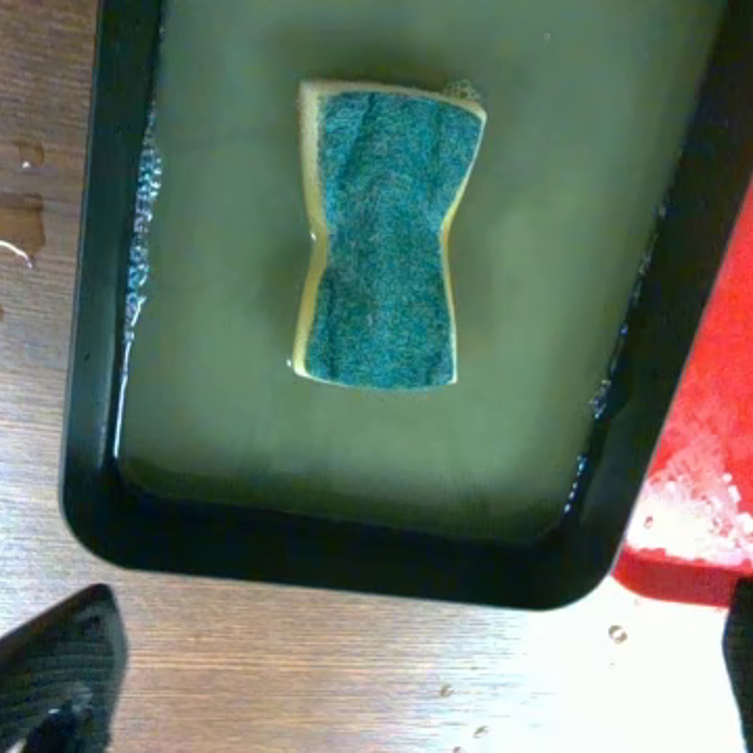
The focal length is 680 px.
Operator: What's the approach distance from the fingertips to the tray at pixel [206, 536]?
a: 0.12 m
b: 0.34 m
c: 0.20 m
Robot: a
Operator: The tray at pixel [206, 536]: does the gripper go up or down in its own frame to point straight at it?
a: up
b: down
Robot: b
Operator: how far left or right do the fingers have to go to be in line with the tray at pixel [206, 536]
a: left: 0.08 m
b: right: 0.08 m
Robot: a
